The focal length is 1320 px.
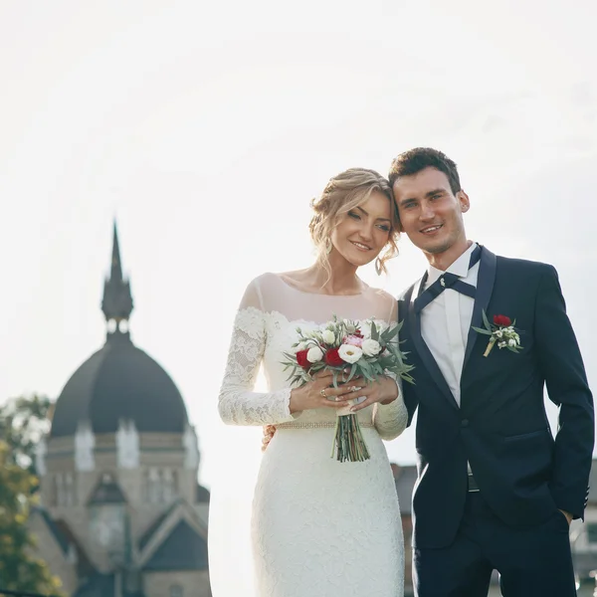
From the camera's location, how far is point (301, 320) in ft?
20.7

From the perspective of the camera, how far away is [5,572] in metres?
56.7

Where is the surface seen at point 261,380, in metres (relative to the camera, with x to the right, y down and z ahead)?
(-0.18, 0.40, 6.48)

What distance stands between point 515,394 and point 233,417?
1288mm

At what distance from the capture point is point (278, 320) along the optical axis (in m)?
6.29

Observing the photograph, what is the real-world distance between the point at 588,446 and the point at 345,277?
145 cm

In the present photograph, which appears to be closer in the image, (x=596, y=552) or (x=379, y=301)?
(x=379, y=301)

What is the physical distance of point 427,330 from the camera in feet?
20.0

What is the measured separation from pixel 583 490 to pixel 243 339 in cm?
170

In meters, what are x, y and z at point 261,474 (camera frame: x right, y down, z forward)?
(-0.17, 0.82, 6.18)

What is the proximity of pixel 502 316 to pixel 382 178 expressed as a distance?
0.98 metres

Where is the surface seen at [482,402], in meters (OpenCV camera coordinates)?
(0.82, 0.46, 5.88)

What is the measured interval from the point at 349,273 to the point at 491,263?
747mm

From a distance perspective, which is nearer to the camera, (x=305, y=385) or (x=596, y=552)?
(x=305, y=385)

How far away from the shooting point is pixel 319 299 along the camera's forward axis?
6402 millimetres

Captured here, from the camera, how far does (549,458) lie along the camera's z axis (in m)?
5.86

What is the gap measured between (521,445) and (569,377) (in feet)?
1.21

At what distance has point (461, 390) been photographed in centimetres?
590

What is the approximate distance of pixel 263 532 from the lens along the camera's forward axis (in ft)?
19.9

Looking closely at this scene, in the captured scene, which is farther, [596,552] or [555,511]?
[596,552]

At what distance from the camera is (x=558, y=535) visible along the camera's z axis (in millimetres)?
5773
